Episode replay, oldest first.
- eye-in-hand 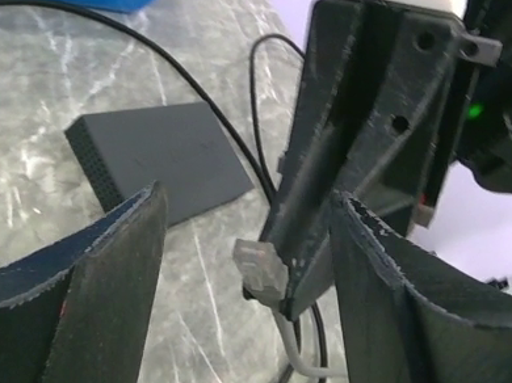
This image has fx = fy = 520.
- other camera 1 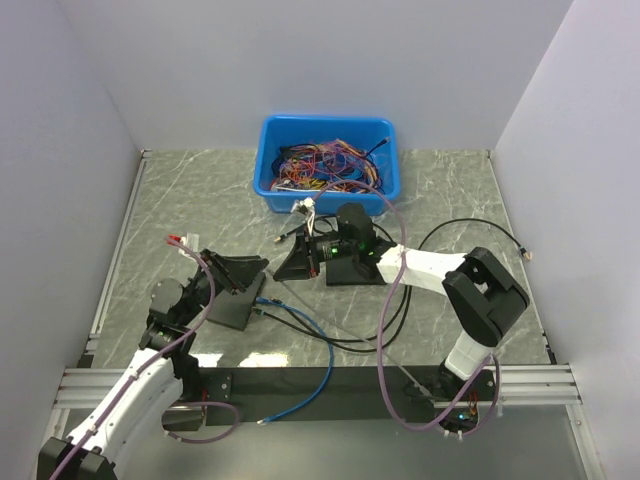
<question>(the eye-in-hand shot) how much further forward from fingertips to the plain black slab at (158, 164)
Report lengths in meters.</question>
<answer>0.161 metres</answer>
